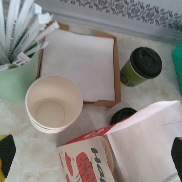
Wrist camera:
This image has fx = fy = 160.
> Where's the takeout coffee near (141, 67) relative to the claw, left or right?
Right.
> Figure out the distance from the fingertips to the napkin tray near (78, 64). Report lengths in mm. A rough figure will do.
About 357 mm.
> distance from camera to the takeout coffee near (141, 67) (mm)? A rough figure will do.
About 385 mm.
